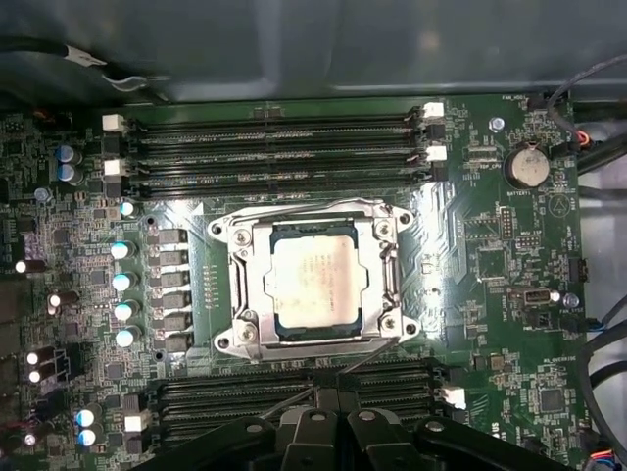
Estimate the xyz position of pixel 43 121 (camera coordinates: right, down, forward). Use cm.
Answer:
(-12.5, -5.6, 17.9)

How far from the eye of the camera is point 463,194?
0.663 ft

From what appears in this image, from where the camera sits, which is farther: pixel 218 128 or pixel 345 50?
pixel 218 128

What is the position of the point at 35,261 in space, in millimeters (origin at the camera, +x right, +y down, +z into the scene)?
(-131, 10, 182)

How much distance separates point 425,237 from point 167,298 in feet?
0.433

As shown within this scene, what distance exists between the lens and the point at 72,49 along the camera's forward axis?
14.4 cm

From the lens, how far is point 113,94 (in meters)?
0.182

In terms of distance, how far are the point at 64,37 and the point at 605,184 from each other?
27.8 cm

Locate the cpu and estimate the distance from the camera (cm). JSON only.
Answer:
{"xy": [313, 288], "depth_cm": 18.8}

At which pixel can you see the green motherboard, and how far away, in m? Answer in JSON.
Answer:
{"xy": [500, 255], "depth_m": 0.203}

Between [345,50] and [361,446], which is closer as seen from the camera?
[361,446]

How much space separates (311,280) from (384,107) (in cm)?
9.5

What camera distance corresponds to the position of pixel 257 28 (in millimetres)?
138

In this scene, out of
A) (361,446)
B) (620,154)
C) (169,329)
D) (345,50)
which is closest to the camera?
(361,446)

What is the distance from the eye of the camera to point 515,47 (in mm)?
159

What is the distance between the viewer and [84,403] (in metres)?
0.189

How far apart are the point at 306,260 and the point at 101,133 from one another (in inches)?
4.68

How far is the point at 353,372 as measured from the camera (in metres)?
0.194

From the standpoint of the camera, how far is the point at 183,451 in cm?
8.6
